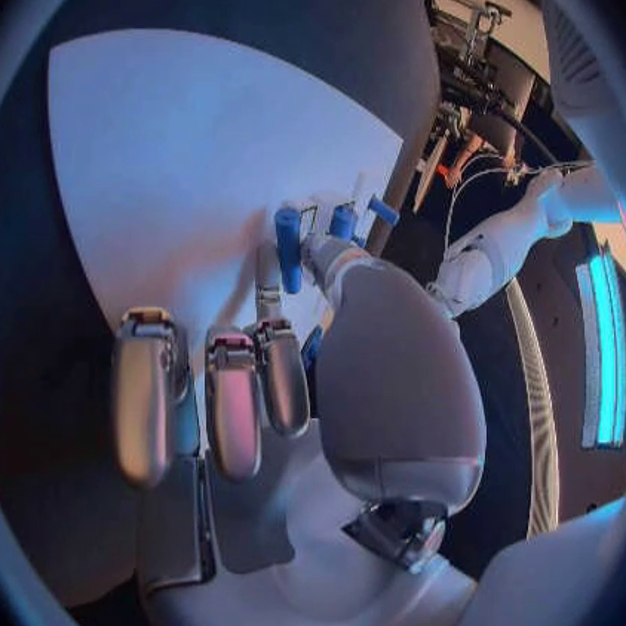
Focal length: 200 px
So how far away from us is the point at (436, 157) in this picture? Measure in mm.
1181 millimetres.
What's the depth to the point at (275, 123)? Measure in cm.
8.4 centimetres.
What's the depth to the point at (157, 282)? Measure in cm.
7.3 centimetres.
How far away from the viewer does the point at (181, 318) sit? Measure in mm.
95 millimetres.
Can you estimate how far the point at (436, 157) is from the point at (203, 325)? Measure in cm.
175.7 centimetres.
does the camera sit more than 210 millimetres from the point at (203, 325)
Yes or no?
No.
